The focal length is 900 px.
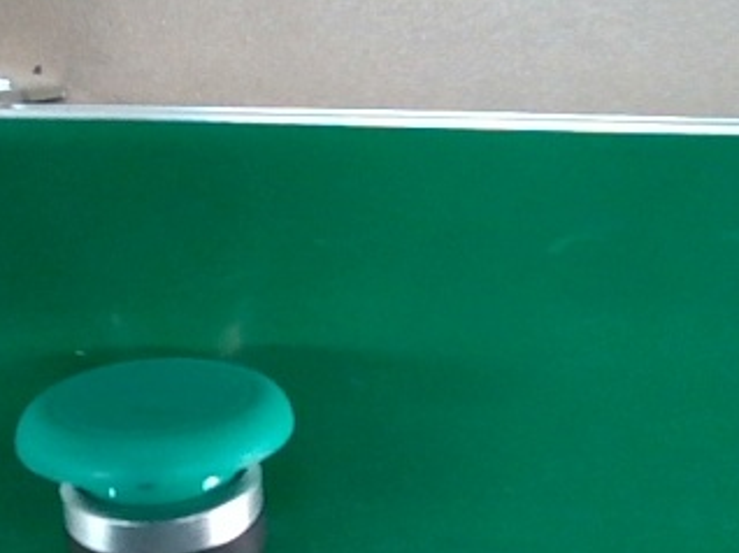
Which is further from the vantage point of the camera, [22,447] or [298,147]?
[298,147]

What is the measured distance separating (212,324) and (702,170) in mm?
85

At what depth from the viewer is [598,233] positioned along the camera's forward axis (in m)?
0.16

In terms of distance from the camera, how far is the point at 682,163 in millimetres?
157

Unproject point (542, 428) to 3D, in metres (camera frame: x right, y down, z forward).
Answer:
(0.031, 0.028, 0.165)

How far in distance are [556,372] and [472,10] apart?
3.75 inches

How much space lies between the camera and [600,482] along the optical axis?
170 mm

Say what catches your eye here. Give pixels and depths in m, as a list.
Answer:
- green-capped button (156,435): 0.124 m

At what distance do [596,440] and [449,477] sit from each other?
0.089 ft

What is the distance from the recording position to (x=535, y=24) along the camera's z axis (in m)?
0.22

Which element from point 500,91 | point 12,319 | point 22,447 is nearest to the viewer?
point 22,447

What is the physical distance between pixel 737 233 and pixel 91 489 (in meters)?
0.11

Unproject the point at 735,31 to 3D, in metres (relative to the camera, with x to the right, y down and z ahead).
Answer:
(0.084, -0.057, 0.229)

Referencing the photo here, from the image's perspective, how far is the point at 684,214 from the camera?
0.524 feet

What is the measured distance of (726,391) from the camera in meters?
0.17

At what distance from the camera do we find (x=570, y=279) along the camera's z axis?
0.522 ft

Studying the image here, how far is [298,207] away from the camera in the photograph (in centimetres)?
14.9

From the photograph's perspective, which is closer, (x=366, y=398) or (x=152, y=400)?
(x=152, y=400)
